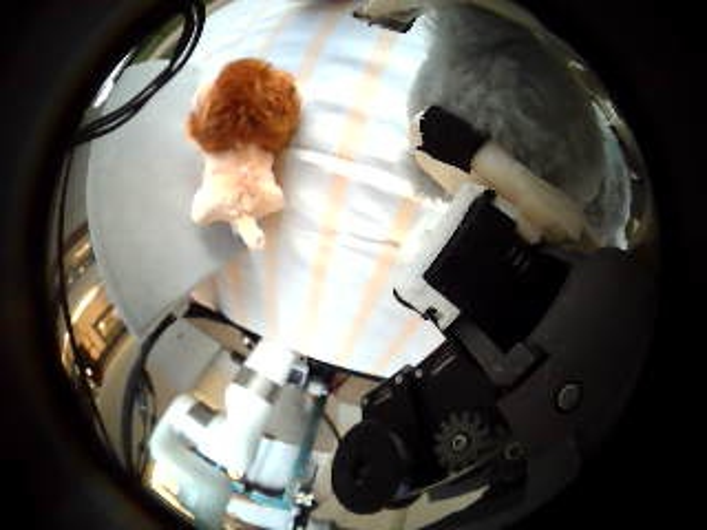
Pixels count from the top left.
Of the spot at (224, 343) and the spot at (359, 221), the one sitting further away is the spot at (224, 343).
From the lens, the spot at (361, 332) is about 22.8 centimetres away.
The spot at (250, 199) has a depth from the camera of 11.2 centimetres.
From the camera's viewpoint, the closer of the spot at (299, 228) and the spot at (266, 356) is the spot at (299, 228).
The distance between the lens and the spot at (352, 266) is 18.1 centimetres.
